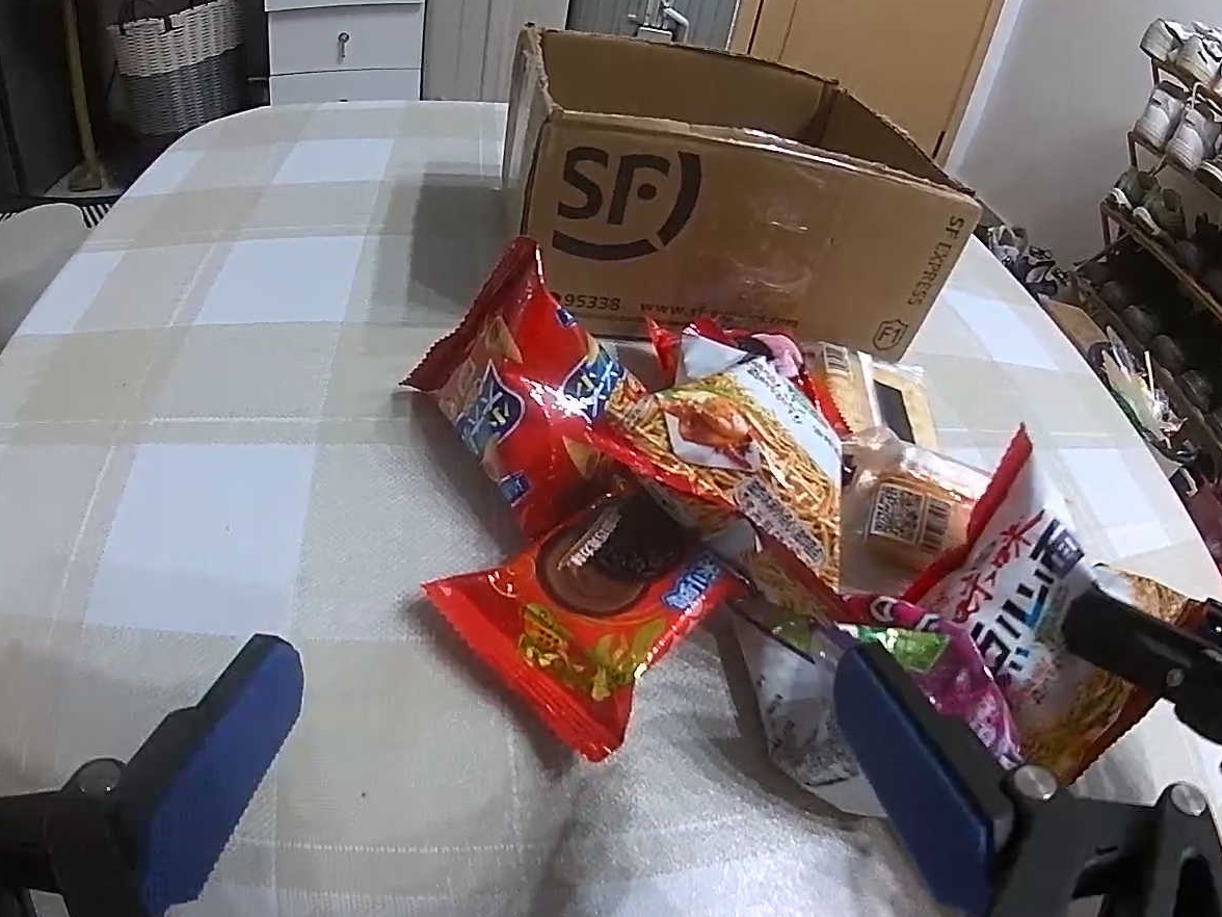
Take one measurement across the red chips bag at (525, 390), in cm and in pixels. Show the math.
Physical size ~ 5.4 cm
Endpoints: (464, 440), (592, 337)
Size in pixels = sqrt((592 - 464)**2 + (440 - 337)**2) = 164 px
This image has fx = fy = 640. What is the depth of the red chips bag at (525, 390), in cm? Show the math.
Depth = focal length * physical size / size in pixels = 640 * 5.4 / 164 = 21.1 cm
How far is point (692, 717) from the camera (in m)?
0.181
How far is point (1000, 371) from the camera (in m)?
0.339
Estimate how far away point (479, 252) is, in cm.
35.2
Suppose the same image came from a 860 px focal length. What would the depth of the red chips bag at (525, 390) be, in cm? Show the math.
Depth = focal length * physical size / size in pixels = 860 * 5.4 / 164 = 28.3 cm
